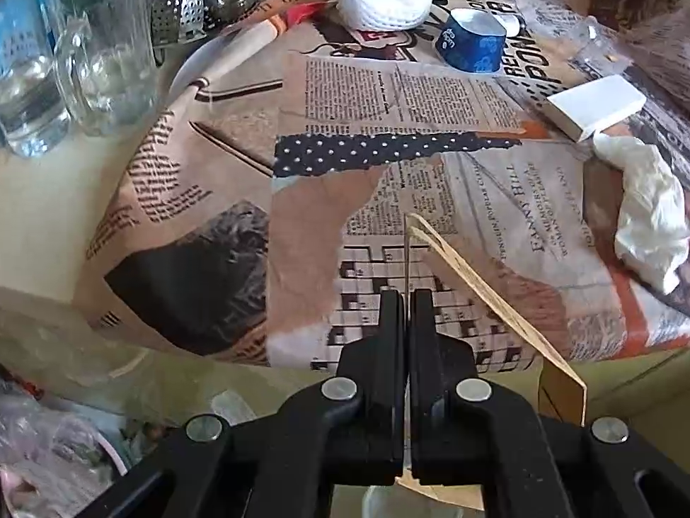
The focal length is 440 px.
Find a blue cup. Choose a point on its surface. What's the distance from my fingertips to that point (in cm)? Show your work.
Where the fingertips would meet: at (407, 307), depth: about 13.1 cm
Blue cup: at (471, 42), depth: about 38.7 cm
Ahead = object depth - fingertip depth = 38.7 - 13.1 = 25.6 cm
Right of the fingertips: about 5.9 cm
Down from the fingertips: about -17.6 cm
Straight-line distance = sqrt(ahead^2 + right^2 + down^2) = sqrt(25.6^2 + 5.9^2 + (-17.6)^2) = 31.6 cm
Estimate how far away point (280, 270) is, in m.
0.238
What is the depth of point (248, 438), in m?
0.068
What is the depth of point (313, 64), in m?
0.365
